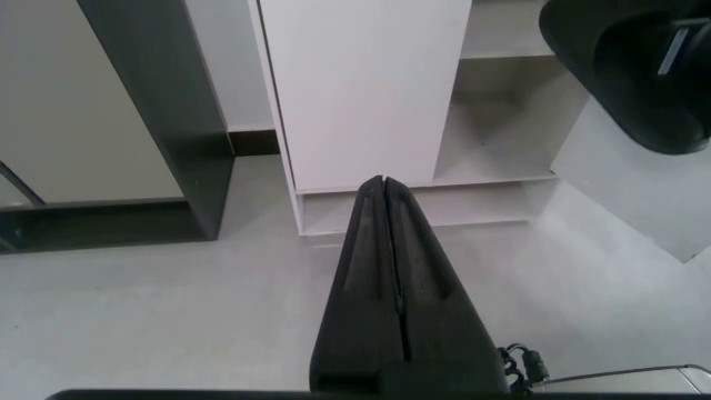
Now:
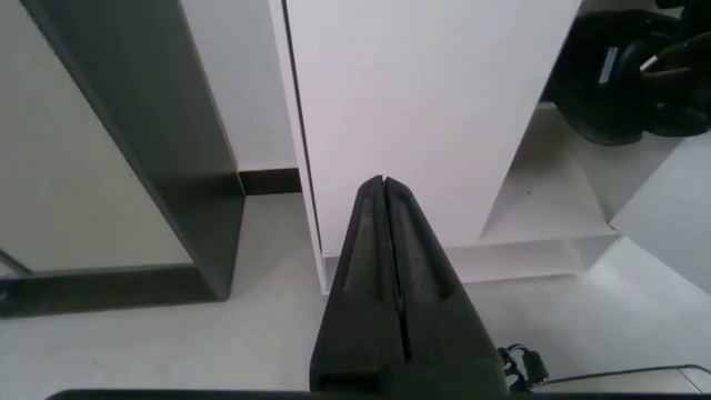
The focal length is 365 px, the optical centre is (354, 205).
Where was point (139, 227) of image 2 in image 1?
[138, 159]
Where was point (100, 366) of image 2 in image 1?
[103, 292]
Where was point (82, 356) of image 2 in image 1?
[88, 284]
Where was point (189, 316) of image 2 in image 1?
[182, 253]
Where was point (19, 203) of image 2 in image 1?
[38, 132]
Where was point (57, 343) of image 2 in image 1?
[66, 275]
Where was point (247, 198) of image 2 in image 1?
[236, 159]
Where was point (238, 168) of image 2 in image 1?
[228, 129]
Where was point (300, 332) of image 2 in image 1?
[279, 267]
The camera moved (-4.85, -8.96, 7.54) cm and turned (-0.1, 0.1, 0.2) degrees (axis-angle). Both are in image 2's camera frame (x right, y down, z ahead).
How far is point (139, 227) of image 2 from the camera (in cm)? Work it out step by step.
In image 1: (138, 159)
Lens distortion: small
Corrected for the turn = (138, 159) rotated by (0.1, -0.1, -0.2) degrees = (137, 159)
Parallax in y = 159 - 227 = -68 px
Pixels from centre = 159 - 205 = -46 px
Depth = (focal length * move down - pixels from centre * move ahead) / parallax = (365 * (-8.96) - (-46) * 7.54) / (-68) = (-3270.4 - (-346.84)) / (-68) = -2923.56 / (-68) = 43.0 cm
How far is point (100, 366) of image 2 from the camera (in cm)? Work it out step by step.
In image 1: (103, 292)
Lens distortion: small
Corrected for the turn = (103, 292) rotated by (0.1, -0.1, -0.2) degrees = (102, 292)
Parallax in y = 292 - 366 = -74 px
Pixels from centre = 292 - 205 = 87 px
Depth = (focal length * move down - pixels from centre * move ahead) / parallax = (365 * (-8.96) - 87 * 7.54) / (-74) = (-3270.4 - 655.98) / (-74) = -3926.38 / (-74) = 53.1 cm
